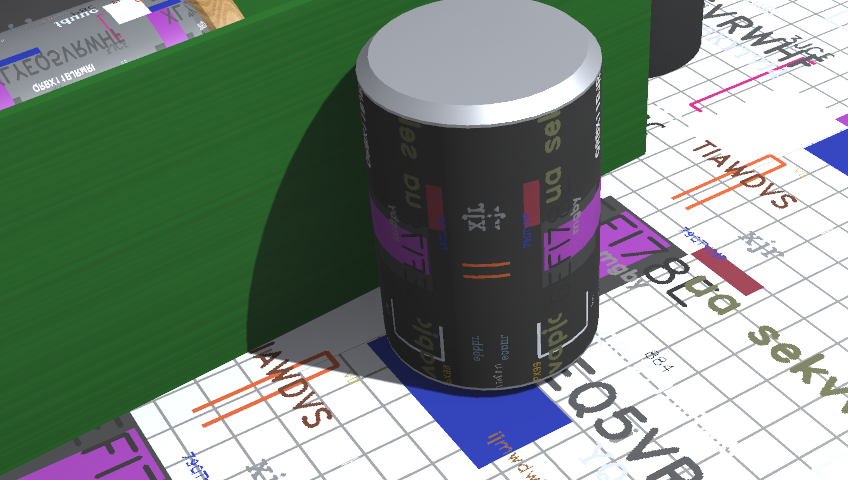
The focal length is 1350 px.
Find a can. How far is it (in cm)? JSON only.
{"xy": [485, 188], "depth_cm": 38.9}
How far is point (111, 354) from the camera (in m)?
0.432
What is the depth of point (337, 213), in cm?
46.1
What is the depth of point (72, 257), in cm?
40.5
